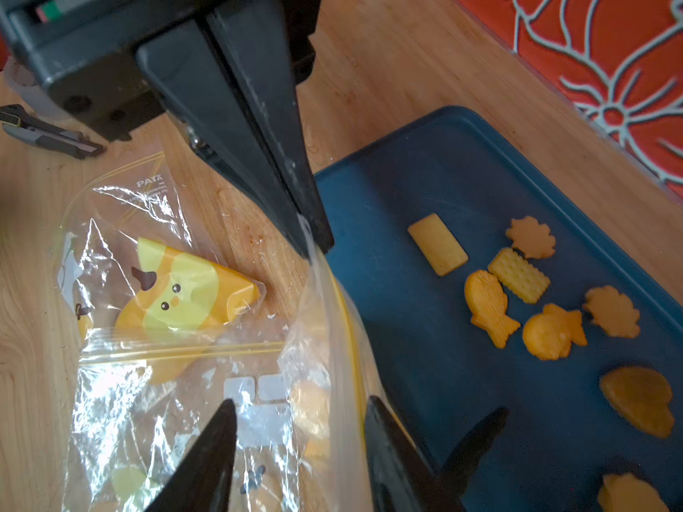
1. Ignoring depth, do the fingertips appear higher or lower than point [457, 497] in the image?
higher
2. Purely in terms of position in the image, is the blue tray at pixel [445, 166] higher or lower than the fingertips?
higher
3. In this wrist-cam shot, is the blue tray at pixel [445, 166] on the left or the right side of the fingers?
right
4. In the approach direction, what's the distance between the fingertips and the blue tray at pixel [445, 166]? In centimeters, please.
28.0
